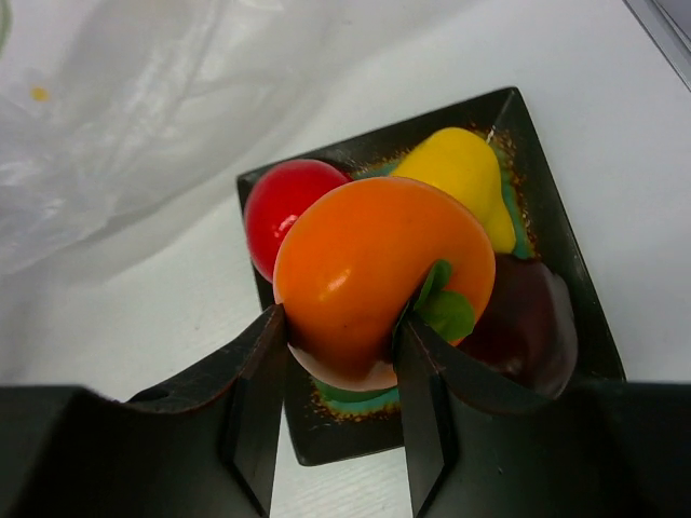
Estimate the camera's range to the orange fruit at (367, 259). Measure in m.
0.12 m
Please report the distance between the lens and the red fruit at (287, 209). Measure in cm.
24 cm
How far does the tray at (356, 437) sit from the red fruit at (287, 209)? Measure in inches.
6 in
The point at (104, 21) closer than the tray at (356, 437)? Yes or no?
No
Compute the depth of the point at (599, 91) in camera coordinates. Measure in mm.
293 mm
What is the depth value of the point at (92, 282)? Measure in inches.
13 in
